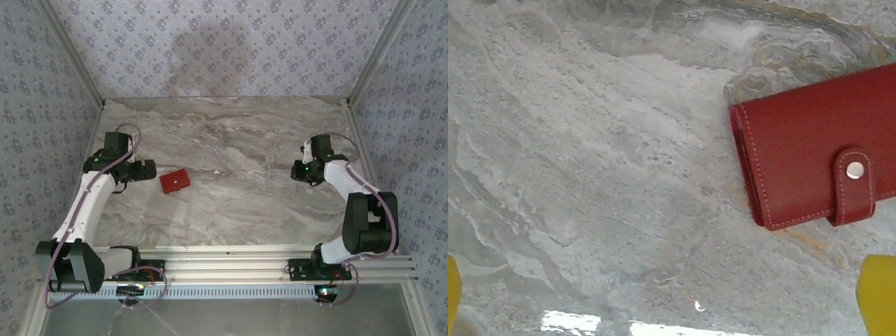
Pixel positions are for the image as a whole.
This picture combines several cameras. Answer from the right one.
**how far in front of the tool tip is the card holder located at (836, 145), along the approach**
approximately 12.5 cm

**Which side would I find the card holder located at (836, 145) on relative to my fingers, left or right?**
right

